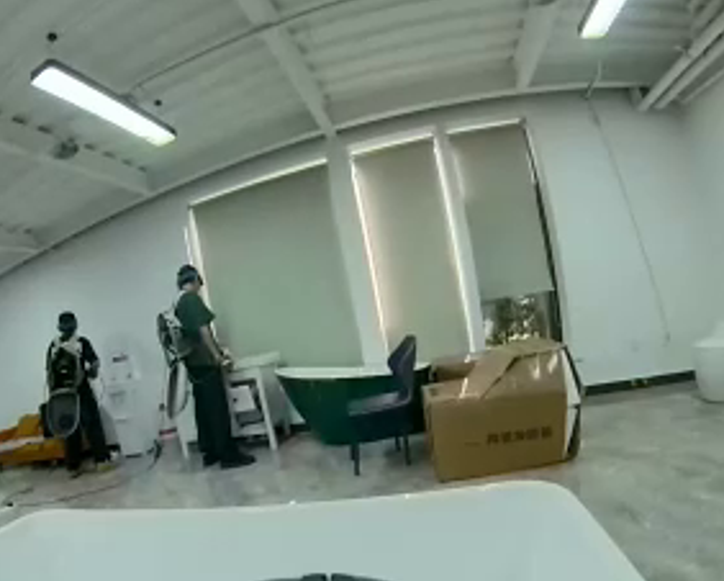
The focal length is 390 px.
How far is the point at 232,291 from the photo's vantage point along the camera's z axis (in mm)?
4050

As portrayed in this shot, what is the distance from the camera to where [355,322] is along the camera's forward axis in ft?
12.534

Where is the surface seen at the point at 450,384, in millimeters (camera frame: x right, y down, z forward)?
(585, 596, 2475)

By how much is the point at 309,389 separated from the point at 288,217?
1.828 meters

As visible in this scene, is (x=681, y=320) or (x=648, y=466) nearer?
(x=648, y=466)

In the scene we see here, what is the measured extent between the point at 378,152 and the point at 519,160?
1331mm

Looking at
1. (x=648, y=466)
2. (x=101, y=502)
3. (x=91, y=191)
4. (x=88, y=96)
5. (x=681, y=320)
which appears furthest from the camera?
(x=91, y=191)

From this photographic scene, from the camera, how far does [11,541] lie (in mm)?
706

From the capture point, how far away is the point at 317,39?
2668 mm

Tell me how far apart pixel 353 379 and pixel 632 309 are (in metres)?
2.643

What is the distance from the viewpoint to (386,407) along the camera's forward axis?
95.36 inches

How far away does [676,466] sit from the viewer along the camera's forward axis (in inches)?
64.37

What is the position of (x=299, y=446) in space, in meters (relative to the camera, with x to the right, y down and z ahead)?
(-0.552, 1.352, 3.210)

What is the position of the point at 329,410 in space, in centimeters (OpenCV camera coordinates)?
(-25.1, 93.8, 298.2)

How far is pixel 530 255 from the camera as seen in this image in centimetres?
363.8

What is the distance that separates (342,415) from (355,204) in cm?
198.6

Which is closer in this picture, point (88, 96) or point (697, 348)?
point (88, 96)

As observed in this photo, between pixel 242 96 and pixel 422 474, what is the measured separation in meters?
3.185

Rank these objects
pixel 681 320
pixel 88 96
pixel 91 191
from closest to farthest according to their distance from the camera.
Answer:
pixel 88 96 → pixel 681 320 → pixel 91 191

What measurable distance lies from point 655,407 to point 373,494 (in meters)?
2.331

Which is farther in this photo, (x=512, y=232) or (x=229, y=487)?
(x=512, y=232)

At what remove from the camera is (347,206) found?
3.808 m

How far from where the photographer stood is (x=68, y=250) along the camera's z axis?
4.279m
